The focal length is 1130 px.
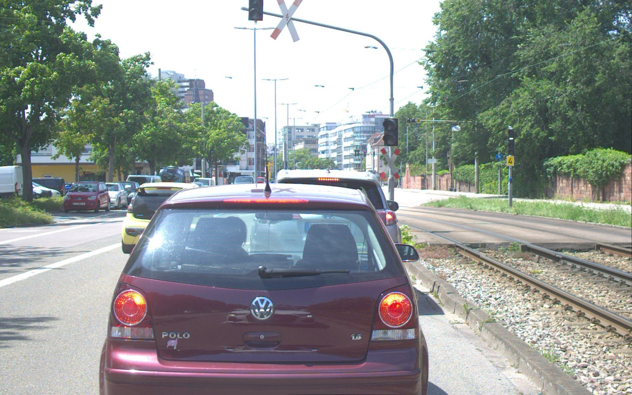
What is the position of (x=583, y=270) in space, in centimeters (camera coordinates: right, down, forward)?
(456, 130, 1906)

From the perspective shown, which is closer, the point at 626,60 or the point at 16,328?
the point at 16,328

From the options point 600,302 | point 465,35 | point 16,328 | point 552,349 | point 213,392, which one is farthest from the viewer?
point 465,35

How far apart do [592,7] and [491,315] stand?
64.1m

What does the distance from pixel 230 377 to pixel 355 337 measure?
0.60 meters

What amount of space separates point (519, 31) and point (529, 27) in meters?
3.47

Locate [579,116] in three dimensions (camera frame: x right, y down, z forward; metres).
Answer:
(15.38, -4.47, 65.38)

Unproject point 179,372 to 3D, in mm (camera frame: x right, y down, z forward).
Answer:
(-609, 805, 5107)

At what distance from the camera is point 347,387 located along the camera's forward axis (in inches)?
202

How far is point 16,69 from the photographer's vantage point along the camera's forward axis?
155ft

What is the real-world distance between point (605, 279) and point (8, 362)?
35.4 ft

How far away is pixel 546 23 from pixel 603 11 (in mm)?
6318

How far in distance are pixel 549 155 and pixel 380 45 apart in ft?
110

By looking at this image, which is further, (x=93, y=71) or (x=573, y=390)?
(x=93, y=71)

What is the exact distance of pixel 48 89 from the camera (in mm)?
47338

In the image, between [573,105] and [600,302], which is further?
[573,105]

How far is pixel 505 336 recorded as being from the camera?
10473 mm

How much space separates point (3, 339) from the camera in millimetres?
10537

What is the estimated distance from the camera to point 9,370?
8.78m

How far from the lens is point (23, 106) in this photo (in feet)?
163

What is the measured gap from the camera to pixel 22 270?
18196 millimetres

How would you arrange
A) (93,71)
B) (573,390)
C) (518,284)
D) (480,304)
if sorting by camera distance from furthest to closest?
1. (93,71)
2. (518,284)
3. (480,304)
4. (573,390)

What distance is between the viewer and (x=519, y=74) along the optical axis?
2814 inches
